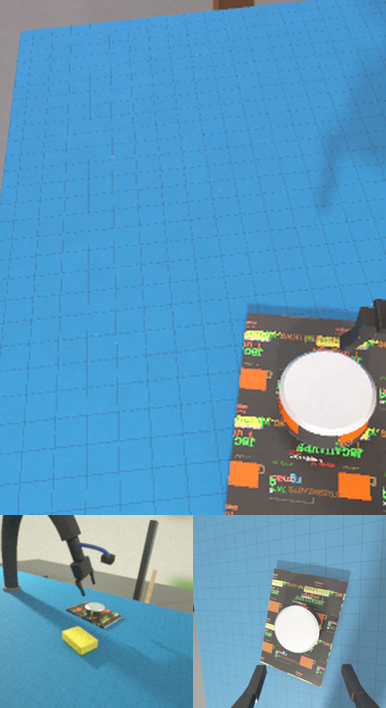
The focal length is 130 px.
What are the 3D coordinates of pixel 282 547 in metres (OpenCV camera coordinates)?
(-0.014, -0.129, 0.262)

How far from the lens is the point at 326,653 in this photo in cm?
23.9

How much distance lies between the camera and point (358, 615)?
0.217m

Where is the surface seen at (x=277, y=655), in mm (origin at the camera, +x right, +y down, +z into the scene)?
(-24, 97, 285)

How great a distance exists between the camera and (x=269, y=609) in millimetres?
279

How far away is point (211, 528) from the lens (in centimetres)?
33.2

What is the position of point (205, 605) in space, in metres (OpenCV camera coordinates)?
(-0.229, -0.017, 0.376)

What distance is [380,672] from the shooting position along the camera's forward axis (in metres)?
0.213

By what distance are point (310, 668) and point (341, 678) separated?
6.4 centimetres

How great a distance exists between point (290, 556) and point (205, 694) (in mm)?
485

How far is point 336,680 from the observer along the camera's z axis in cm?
24.8

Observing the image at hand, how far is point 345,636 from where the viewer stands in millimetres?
231

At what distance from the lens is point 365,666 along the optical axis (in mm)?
222

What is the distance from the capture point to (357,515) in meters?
0.201
